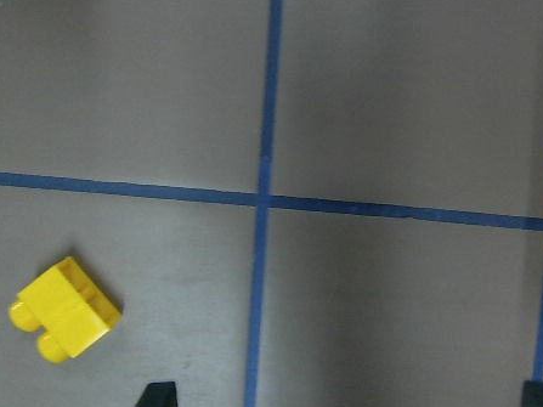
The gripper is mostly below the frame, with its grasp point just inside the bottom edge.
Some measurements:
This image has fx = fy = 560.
How distant is the yellow brick from the gripper fingertips? [cm] Format: JSON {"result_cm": 32.3}
